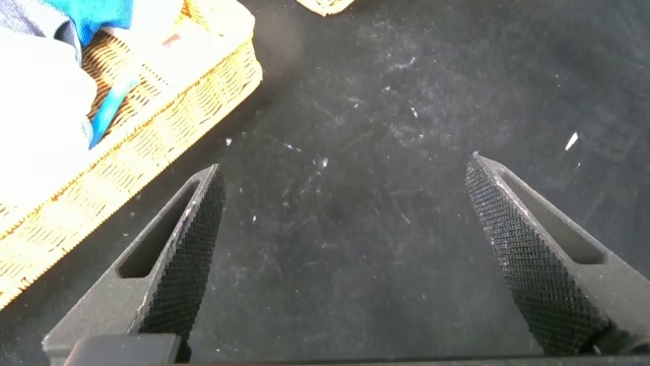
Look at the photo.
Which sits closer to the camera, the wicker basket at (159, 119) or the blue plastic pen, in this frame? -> the wicker basket
